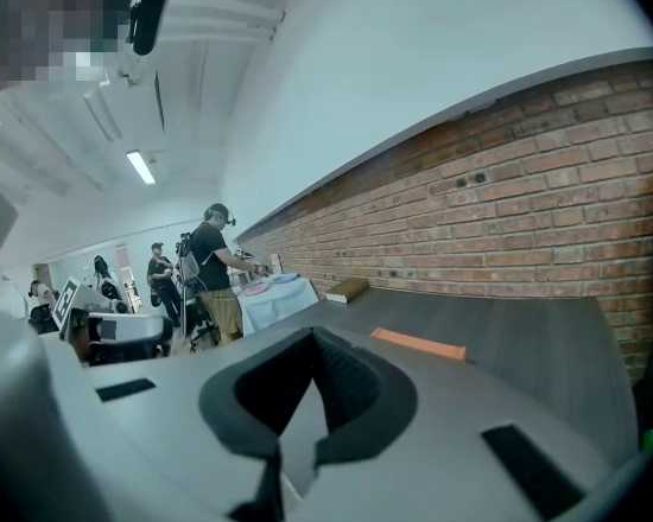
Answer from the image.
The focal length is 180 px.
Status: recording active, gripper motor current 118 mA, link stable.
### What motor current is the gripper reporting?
118 mA

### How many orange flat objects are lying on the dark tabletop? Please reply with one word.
One

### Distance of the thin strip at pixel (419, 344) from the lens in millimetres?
around 408 mm

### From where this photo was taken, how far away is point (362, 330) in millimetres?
around 662 mm

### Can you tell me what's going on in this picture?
A wide-angle view past a gripper's dark jaws shows a dark tabletop beside a brick wall, with several people and equipment in a white-ceilinged room behind it.

